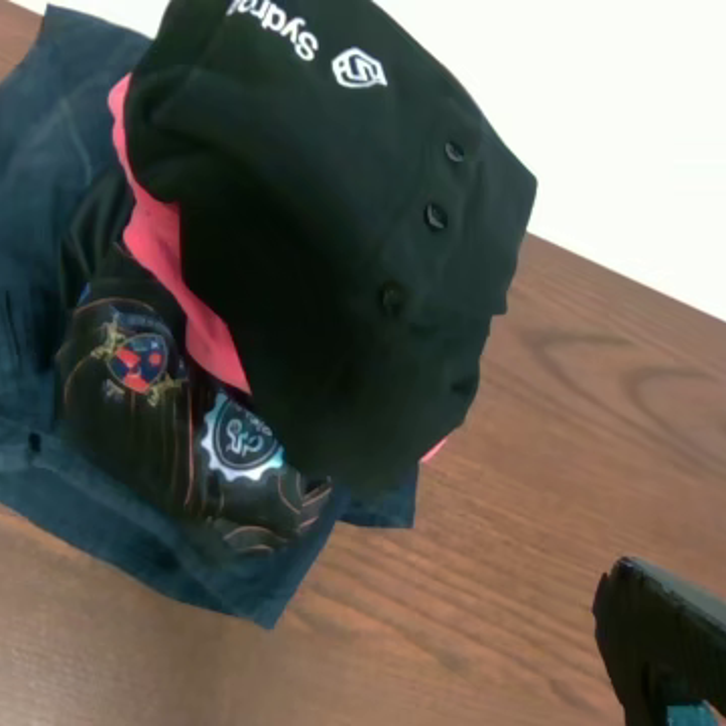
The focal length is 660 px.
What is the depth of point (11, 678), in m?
0.331
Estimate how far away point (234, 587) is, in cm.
35.9
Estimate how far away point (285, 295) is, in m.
0.268
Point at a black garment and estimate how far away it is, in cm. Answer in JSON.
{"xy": [329, 160], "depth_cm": 25.5}
